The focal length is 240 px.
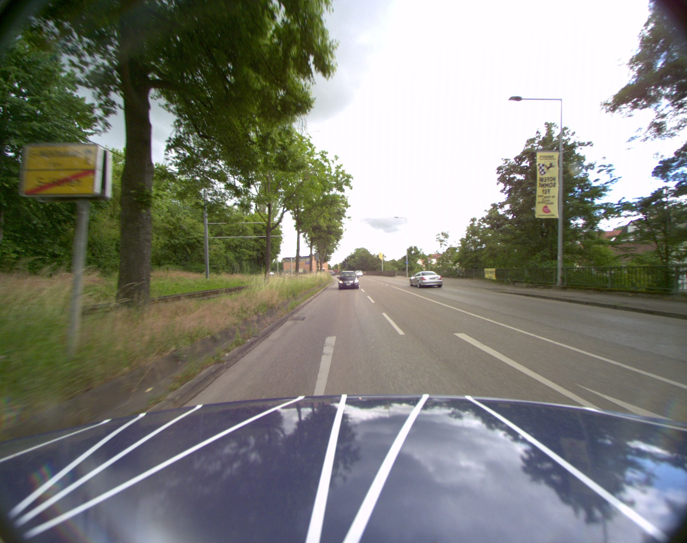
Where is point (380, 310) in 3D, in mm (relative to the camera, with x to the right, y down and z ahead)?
(1470, 1510, 10049)

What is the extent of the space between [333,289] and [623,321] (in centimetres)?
1759

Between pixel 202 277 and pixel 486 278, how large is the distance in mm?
30990

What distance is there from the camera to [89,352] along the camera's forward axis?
298 centimetres

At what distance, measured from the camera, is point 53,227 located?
548 inches

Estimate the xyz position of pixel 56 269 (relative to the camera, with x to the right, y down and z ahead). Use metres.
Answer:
(-17.54, -0.28, 14.67)

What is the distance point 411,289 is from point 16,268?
2342cm

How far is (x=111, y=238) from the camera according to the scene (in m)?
18.5

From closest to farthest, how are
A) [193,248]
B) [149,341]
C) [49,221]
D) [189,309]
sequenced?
[149,341]
[189,309]
[49,221]
[193,248]

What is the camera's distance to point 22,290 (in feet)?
38.5

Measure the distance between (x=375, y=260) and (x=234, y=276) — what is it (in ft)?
155

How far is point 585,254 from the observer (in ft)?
55.9

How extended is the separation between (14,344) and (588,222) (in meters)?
24.4

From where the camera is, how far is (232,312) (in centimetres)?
578

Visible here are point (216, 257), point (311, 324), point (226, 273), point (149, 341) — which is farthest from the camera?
point (226, 273)

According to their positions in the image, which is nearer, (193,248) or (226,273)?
(193,248)

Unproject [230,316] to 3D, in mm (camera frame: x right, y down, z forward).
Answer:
(-2676, 979, 5628)

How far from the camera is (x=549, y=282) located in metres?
14.3

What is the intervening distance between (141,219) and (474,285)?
20.1 metres

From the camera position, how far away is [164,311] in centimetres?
614

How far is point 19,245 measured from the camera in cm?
1308

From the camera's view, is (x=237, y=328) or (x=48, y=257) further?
(x=48, y=257)

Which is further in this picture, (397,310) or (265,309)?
(397,310)
